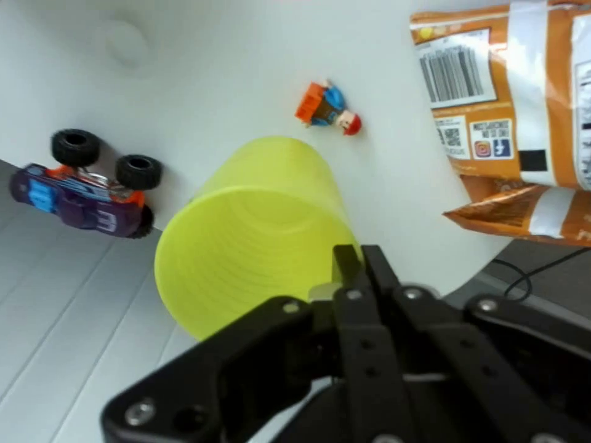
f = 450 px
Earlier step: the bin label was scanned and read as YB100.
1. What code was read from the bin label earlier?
The bin label was read as YB100.
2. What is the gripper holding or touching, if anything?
The rim of a yellow-green cup
3. Could you estimate how far the small figurine @ (326, 109) is from the camera? Report lengths in cm. Number only.
23.7
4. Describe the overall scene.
A black gripper reaches over a white table with a few objects on it. Some toys and an orange packet lie around a yellow-green cup. Beyond the table edge, a pale floor with plank-like lines is visible.
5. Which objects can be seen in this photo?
A toy truck, a yellow-green cup, a small toy figure, an orange snack bag and a black gripper are in view.
